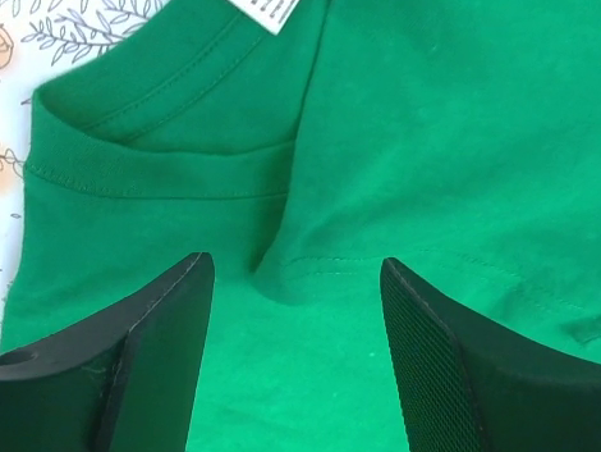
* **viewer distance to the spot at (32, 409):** 2.1 inches
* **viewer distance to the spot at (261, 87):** 6.3 inches
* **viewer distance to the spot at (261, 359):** 8.6 inches
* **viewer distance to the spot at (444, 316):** 3.8 inches
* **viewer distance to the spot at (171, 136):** 6.4 inches
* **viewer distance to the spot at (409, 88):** 6.4 inches
